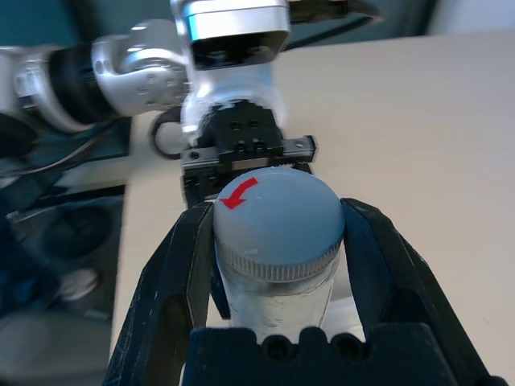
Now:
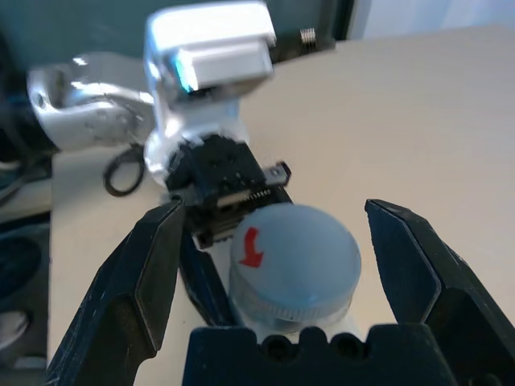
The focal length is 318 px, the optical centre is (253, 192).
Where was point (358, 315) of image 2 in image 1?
hidden
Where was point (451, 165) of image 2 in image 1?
out of view
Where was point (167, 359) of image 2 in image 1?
hidden
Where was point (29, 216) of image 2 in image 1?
[105, 188]
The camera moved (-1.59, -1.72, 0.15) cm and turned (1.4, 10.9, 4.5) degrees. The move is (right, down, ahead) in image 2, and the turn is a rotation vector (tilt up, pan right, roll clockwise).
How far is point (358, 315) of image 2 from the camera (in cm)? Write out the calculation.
In image 1: hidden, so can't triangulate
Estimated depth ≈ 28.2 cm
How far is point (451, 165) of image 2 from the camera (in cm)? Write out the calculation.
In image 1: out of view, so can't triangulate
Estimated depth ≈ 44.8 cm
